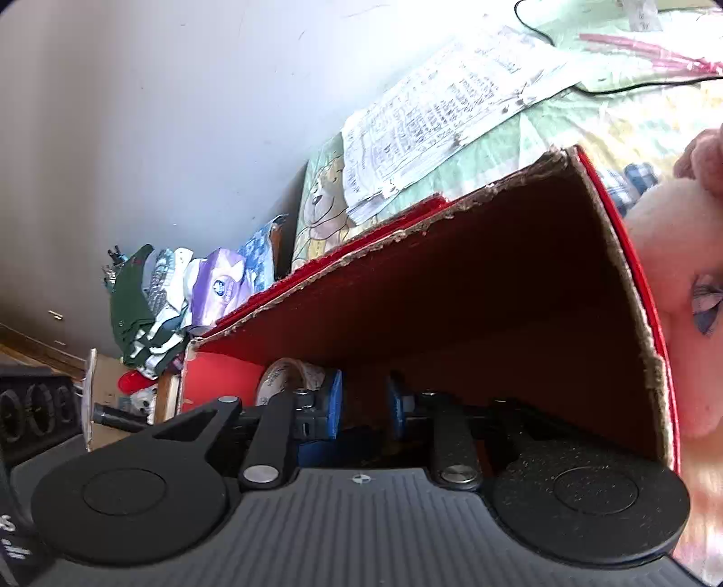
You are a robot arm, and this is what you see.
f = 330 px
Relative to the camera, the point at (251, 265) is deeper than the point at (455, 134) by 28.5 cm.
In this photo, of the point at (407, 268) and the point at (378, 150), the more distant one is the point at (378, 150).
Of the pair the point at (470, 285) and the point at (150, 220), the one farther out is the point at (150, 220).
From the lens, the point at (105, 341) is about 132.9 cm away.
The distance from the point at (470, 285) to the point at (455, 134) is 19.9 cm.
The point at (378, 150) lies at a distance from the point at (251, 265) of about 31.9 cm.
